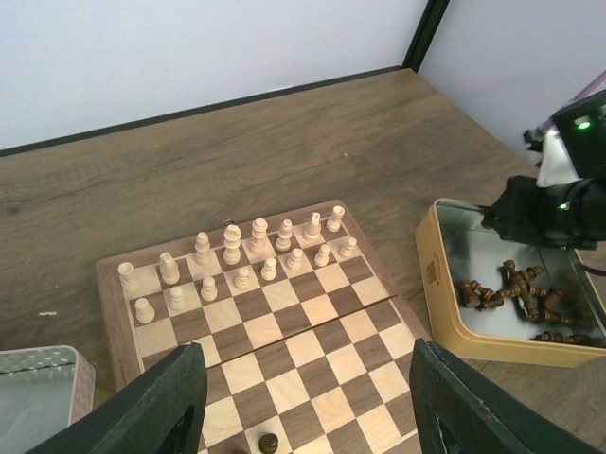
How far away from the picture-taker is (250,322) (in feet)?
1.175

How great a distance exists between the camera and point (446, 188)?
567mm

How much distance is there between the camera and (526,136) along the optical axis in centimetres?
40.4

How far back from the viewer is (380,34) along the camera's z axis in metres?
0.722

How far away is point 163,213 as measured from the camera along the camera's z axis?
447mm

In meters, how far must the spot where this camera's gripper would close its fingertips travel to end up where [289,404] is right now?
0.253

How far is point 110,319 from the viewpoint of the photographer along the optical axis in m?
0.336

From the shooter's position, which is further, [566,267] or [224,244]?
[566,267]

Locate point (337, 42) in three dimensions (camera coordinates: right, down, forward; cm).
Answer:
(5.6, -34.5, 67.6)

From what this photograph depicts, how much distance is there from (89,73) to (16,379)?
1.214 feet

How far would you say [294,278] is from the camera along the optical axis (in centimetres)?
39.6

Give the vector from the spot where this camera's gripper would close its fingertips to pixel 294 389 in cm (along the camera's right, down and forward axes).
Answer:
(-1.1, 10.6, 23.2)

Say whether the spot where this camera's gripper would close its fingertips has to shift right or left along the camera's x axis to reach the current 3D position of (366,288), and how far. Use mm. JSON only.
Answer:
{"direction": "right", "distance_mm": 65}

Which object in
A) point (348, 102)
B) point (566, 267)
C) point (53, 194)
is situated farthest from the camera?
point (348, 102)

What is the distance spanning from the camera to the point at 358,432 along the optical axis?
316 millimetres

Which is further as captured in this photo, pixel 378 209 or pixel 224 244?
pixel 378 209

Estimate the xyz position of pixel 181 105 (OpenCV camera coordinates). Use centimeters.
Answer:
(-20.0, -19.9, 58.8)

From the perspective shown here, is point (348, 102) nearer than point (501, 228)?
No

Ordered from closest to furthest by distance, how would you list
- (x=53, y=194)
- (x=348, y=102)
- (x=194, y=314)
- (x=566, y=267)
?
1. (x=194, y=314)
2. (x=53, y=194)
3. (x=566, y=267)
4. (x=348, y=102)

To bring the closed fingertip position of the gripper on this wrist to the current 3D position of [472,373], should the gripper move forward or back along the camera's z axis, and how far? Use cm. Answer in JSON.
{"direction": "back", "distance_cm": 2.3}

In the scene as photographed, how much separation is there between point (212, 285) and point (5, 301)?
0.666 feet

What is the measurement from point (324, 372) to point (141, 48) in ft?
1.530

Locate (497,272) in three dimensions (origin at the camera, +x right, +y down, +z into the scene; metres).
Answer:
(0.249, 0.056, 0.481)

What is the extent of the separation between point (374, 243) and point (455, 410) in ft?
1.353

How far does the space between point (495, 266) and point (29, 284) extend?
54.0 centimetres

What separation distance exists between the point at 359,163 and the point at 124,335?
0.393 metres

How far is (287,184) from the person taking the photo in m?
0.512
